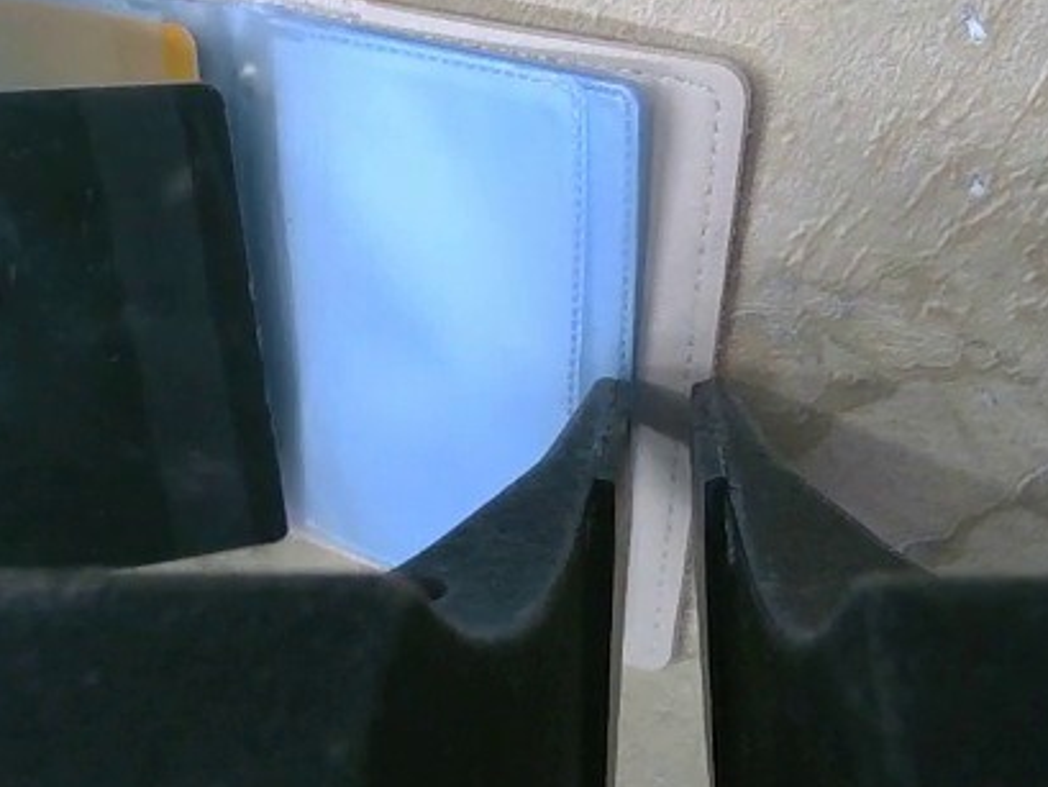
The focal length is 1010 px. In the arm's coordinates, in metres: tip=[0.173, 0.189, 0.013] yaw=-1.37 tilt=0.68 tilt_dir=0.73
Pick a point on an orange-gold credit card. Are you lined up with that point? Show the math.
Orange-gold credit card: pixel (6, 42)
Spot straight below the gripper: (666, 395)
Offset right in the picture ~ -0.124 m
Offset up in the picture ~ 0.049 m
Picture right, in the arm's axes = (cos(yaw), sin(yaw)) = (cos(-1.37), sin(-1.37)) = (0.199, -0.980)
Picture up, in the arm's axes = (-sin(yaw), cos(yaw)) = (0.980, 0.199)
Move = offset right * picture right + offset up * picture up = -0.124 * (0.199, -0.980) + 0.049 * (0.980, 0.199) = (0.023, 0.131) m
Target = tip + move = (0.173, 0.189) + (0.023, 0.131) = (0.196, 0.320) m
Length of the move = sqrt(0.023**2 + 0.131**2) = 0.133 m
Lined up (within 0.02 m)? 0.133 >= 0.02, so no
